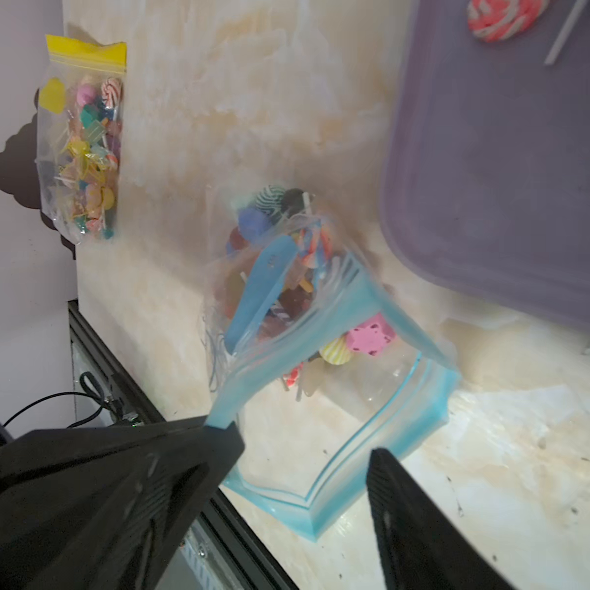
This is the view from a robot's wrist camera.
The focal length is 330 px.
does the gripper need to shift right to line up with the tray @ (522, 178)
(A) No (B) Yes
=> B
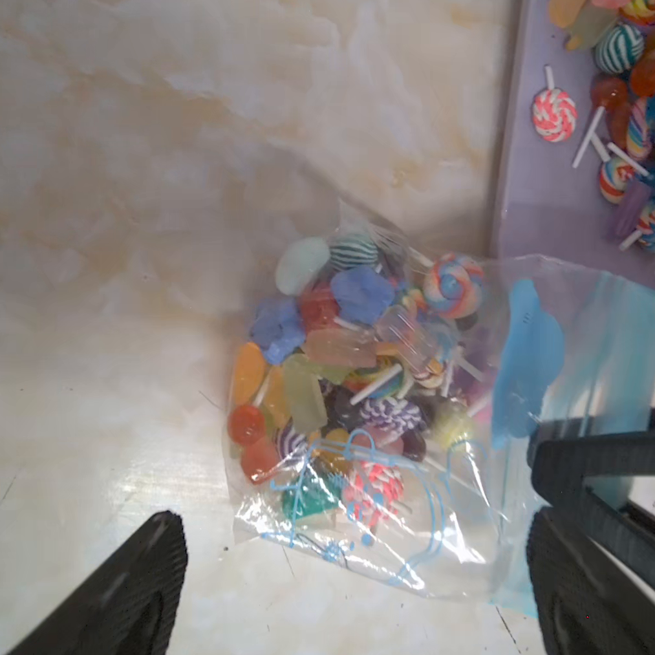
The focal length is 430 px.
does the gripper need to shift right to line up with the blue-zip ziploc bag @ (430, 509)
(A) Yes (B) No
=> A
